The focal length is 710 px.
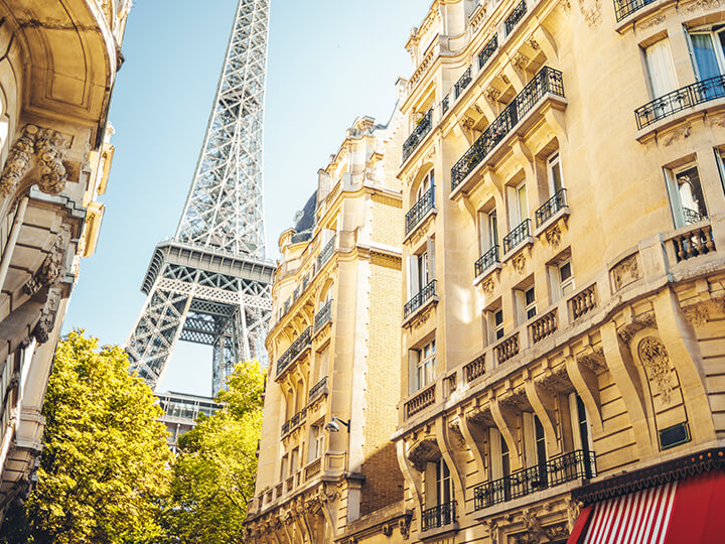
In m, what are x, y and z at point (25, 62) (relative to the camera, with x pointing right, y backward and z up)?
(-5.33, -11.45, 3.32)

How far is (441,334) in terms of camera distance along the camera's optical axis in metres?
21.0

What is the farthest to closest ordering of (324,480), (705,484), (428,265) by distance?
(324,480), (428,265), (705,484)

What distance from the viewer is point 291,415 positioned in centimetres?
3738

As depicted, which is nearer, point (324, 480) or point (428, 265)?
point (428, 265)

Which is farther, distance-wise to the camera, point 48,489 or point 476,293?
point 48,489

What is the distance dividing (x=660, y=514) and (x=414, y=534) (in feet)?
33.1

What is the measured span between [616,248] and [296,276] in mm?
30459

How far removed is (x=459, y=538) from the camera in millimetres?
18204

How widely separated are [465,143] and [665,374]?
12.2 meters

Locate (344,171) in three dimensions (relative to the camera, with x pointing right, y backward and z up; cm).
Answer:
(-94, -3876, 549)

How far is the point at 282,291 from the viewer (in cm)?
4498

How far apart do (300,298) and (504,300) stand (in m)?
20.9

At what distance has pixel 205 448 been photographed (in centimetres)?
4247

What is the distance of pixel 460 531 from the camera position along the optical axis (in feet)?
59.8

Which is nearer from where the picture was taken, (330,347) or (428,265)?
(428,265)

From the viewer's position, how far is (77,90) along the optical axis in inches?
476

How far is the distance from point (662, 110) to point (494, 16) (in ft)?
32.2

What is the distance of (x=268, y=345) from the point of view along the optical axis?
4407 cm

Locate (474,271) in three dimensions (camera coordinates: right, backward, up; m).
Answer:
(3.43, -21.36, 0.02)

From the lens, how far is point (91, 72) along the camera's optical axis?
468 inches

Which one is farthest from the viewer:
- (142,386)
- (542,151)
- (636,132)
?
(142,386)

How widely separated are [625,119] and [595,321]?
189 inches
